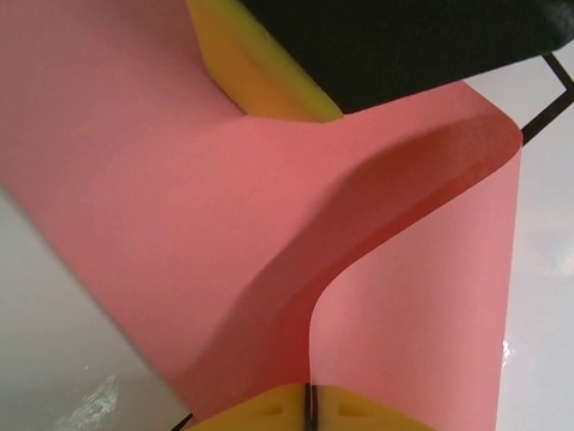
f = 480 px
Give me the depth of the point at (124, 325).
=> 9.8 centimeters
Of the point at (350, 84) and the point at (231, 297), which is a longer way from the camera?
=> The point at (231, 297)
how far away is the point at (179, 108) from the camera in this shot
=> 10.9 centimeters
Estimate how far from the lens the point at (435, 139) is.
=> 12.0 centimeters
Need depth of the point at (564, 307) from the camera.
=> 12.1 centimeters
